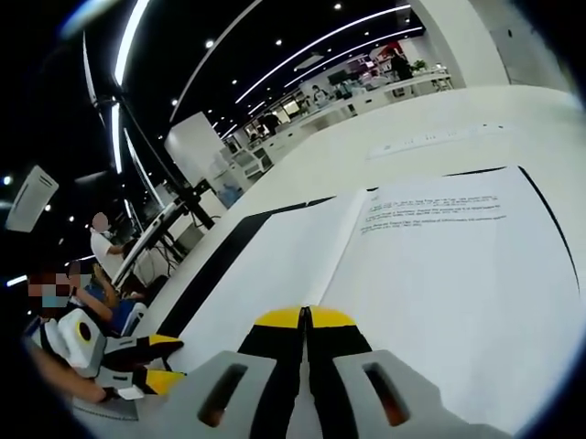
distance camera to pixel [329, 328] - 8.3 centimeters
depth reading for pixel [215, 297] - 22.5 centimeters
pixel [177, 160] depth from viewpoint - 398.2 centimeters
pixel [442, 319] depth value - 7.3 centimeters
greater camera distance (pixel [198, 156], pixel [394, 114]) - pixel [198, 156]
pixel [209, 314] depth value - 20.1 centimeters
